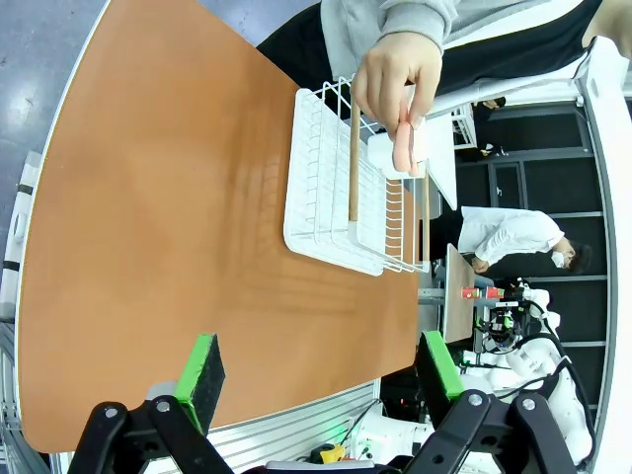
How far away from the viewer does the spot at pixel (289, 304) sit?

23.4 in

Estimate how far from the lens the spot at pixel (104, 176) is.

12.9 in

the depth at the spot at pixel (230, 236)?

19.3 in

From the camera, how far is the spot at pixel (327, 74)?

32.2 in

